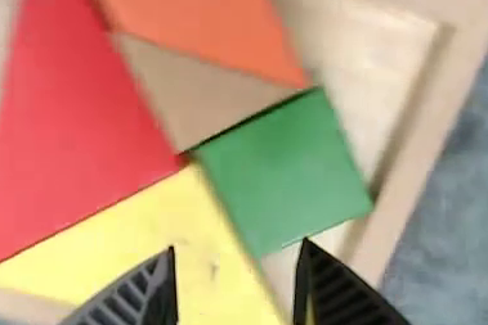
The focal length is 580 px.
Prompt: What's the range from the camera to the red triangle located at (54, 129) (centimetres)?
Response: 14.1

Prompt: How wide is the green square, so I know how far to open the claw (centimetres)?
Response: 3.4

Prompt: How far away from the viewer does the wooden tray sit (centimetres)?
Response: 12.8

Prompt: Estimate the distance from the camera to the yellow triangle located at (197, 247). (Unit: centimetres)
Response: 15.2

